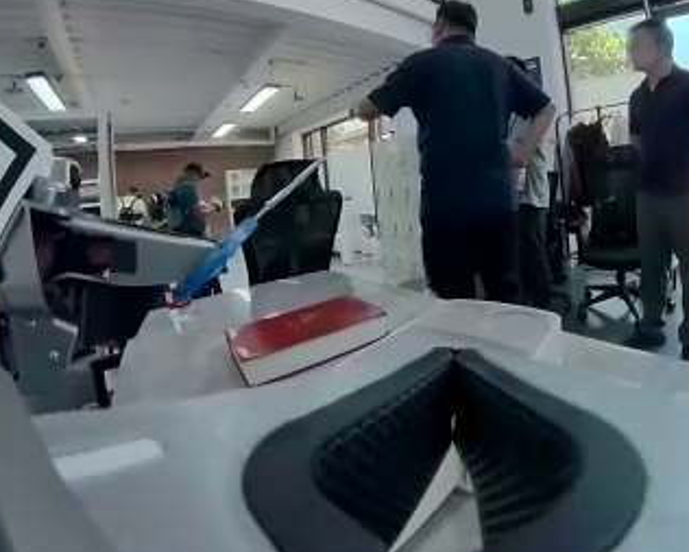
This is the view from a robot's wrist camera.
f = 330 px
Of pixel (561, 180) and pixel (306, 129), the lower depth value goes to pixel (561, 180).
The actual distance between pixel (306, 129) and pixel (561, 180) is close to 4.51 metres.
Between pixel (286, 345) and pixel (500, 210), the one more in the foreground is pixel (286, 345).
The estimated depth of pixel (186, 103) from the camera is 4.47 metres.
